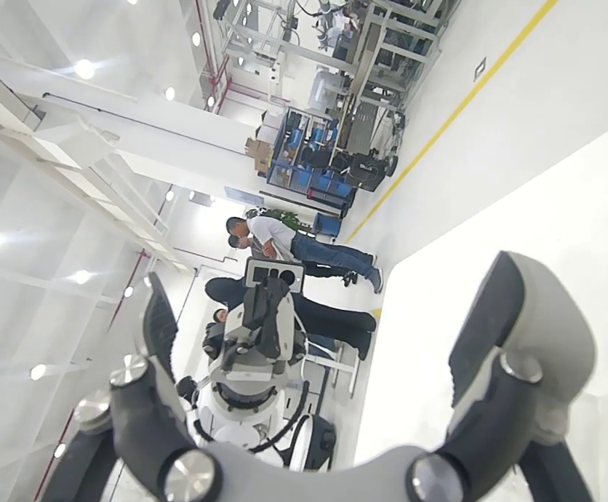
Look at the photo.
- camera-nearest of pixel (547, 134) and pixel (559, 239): pixel (559, 239)
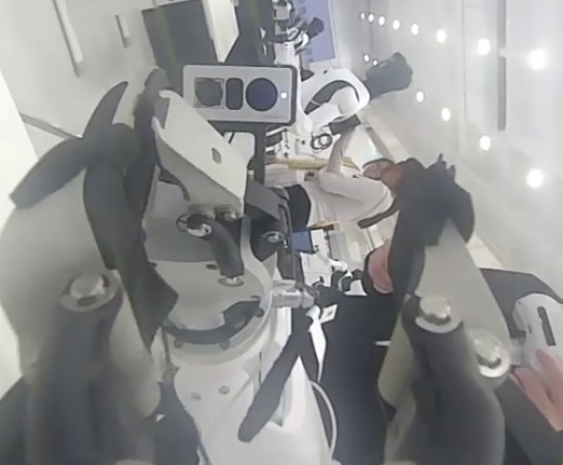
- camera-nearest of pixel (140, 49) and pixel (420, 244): pixel (420, 244)
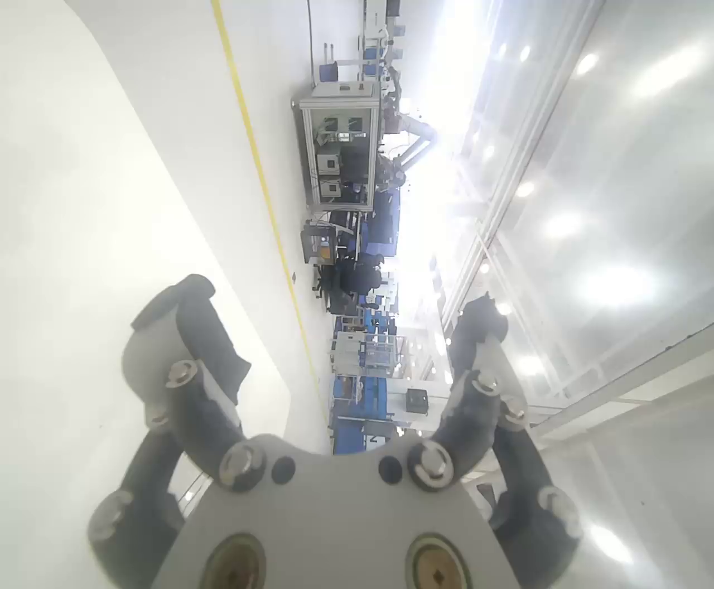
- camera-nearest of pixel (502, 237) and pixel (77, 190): pixel (77, 190)
